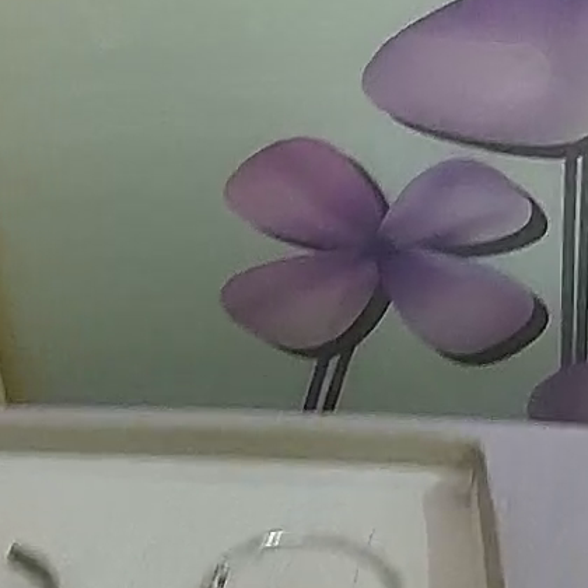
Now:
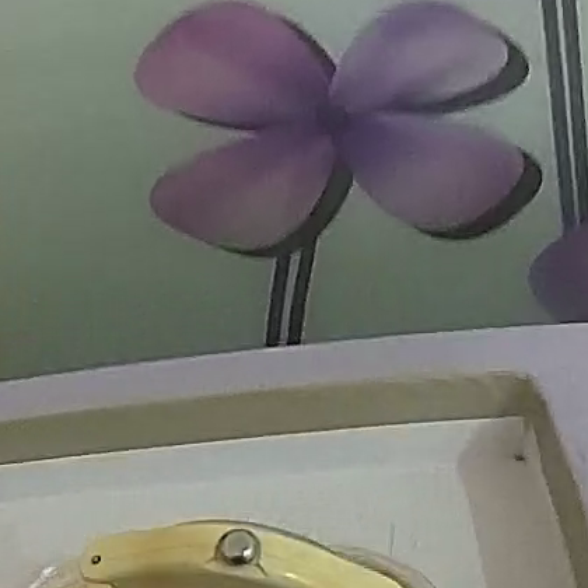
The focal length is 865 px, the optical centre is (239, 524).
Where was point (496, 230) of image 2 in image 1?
[504, 359]
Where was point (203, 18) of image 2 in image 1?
[287, 151]
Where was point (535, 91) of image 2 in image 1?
[550, 246]
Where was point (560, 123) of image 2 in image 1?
[568, 275]
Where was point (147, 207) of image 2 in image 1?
[217, 301]
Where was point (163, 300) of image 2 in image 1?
[217, 381]
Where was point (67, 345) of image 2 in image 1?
[129, 406]
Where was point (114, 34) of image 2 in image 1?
[213, 151]
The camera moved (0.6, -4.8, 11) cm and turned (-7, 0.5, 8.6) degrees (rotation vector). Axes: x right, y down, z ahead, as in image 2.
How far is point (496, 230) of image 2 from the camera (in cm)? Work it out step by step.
In image 1: (504, 359)
Lens distortion: too large to triangulate
Estimated depth ~ 60.1 cm
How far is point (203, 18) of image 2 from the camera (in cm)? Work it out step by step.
In image 1: (287, 151)
Lens distortion: too large to triangulate
Estimated depth ~ 50.1 cm
